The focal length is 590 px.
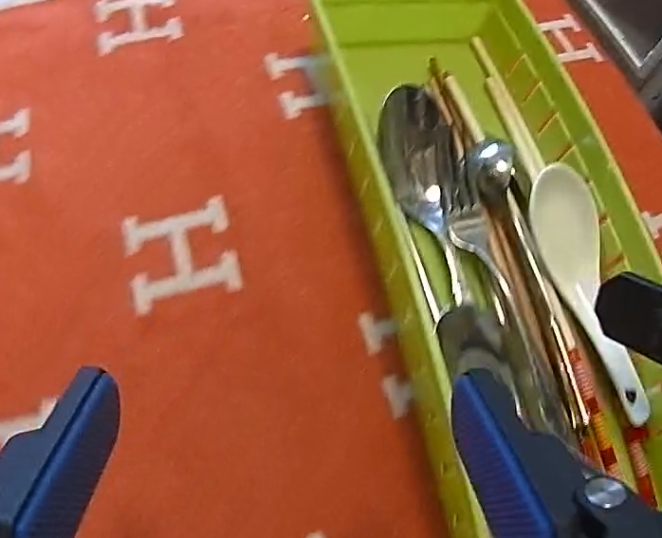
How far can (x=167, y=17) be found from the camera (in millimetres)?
299

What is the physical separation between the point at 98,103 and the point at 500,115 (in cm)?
21.2

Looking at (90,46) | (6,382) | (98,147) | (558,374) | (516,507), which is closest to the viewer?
(516,507)

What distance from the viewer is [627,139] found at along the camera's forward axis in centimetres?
31.7

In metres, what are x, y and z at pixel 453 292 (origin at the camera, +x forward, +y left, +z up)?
(0.253, -0.054, -0.011)

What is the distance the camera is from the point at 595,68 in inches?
13.30

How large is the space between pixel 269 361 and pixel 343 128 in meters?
0.113

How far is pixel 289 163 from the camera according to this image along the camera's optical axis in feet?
0.891

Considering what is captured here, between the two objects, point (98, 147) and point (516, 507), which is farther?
point (98, 147)

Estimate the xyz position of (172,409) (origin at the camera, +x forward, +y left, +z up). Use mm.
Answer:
(218, 61, -56)

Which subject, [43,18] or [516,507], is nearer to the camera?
[516,507]

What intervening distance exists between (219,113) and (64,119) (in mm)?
80

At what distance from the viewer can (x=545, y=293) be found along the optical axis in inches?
9.67

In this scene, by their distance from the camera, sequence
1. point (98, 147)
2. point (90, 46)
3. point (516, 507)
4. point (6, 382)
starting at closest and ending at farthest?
point (516, 507) → point (6, 382) → point (98, 147) → point (90, 46)

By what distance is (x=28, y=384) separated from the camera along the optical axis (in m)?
0.211

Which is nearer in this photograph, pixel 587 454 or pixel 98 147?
pixel 587 454

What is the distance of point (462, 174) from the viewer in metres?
0.265

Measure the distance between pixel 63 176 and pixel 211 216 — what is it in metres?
0.075

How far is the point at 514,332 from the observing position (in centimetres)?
23.8

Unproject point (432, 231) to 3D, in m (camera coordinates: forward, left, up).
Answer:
(0.261, -0.046, 0.016)

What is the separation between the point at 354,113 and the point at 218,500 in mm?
162

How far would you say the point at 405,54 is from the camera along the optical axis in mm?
311

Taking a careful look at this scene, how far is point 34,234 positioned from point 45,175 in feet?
0.104
